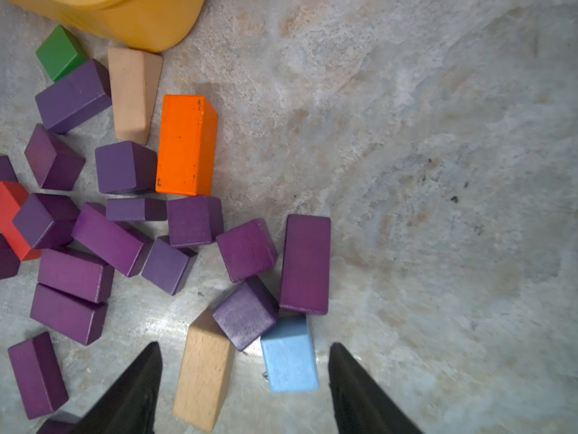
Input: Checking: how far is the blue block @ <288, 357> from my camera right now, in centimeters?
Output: About 15.8 centimeters.
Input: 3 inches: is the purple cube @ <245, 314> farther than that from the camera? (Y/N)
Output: Y.
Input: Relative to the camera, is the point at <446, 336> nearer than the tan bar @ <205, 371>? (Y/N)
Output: N.
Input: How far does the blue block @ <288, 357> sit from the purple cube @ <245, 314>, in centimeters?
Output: Around 3.7 centimeters, point to point.
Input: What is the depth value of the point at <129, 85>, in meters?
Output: Roughly 0.166 meters.
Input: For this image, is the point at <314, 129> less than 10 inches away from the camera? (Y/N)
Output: Y.
